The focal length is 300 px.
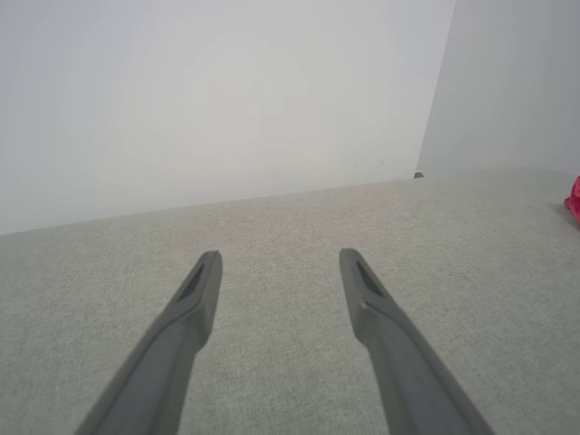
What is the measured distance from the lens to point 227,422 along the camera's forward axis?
6.73 inches

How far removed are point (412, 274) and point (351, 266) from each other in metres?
0.204

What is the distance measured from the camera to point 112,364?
7.82 inches

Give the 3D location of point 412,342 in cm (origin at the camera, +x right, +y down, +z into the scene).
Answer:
(2.8, 2.8, 6.7)

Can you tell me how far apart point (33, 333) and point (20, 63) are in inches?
15.30

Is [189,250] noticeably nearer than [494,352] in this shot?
No

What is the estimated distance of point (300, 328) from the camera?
22.2 cm

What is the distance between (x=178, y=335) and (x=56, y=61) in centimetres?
51.6

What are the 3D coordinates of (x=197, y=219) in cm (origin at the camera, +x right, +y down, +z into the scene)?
(-11.4, 0.2, 36.4)

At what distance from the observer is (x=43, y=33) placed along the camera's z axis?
37.6 cm

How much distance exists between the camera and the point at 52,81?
407mm

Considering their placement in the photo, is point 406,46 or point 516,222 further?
point 406,46

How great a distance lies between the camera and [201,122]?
0.503 metres

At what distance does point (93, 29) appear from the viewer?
1.294 ft

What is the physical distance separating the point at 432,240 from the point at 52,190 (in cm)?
58.2

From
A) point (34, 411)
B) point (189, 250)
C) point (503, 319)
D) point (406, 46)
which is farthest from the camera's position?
point (406, 46)

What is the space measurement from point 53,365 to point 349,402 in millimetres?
202

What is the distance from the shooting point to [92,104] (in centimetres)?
44.0

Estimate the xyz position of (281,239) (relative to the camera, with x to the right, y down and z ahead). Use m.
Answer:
(-0.009, 0.023, 0.316)

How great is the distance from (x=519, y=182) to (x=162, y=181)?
23.55 inches

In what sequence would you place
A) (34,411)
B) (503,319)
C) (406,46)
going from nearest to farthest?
(34,411) < (503,319) < (406,46)

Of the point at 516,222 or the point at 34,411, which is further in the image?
the point at 516,222

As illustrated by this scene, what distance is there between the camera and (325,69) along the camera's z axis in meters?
0.523
